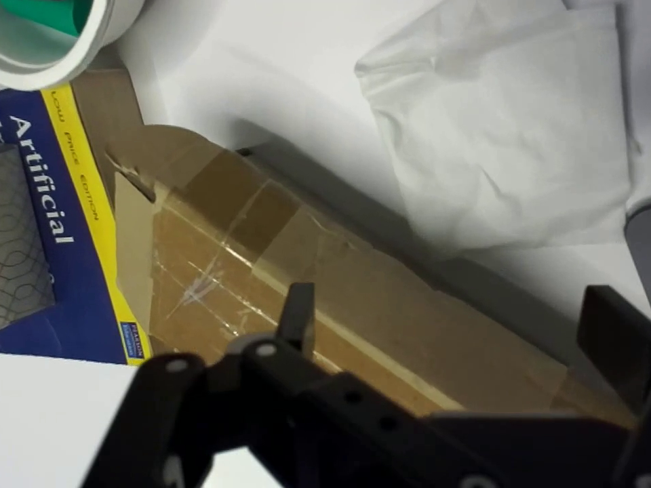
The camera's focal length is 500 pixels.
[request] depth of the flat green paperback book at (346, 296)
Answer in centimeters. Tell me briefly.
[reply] This photo doesn't show any flat green paperback book.
[request] how far away is the spot at pixel (576, 398) from the spot at pixel (598, 146)
Answer in centimeters. Tell me briefly.
[reply] It comes to 11.0 centimeters.
[request] Which is farther out, the blue book at (78, 291) or the spot at pixel (186, 270)? Tell me briefly.
[reply] The blue book at (78, 291), it's more distant.
[request] What is the distance between the spot at pixel (140, 413) and the spot at pixel (630, 102), measured point to point (centimeters)? Tell me briefly.
[reply] They're about 21.7 centimeters apart.
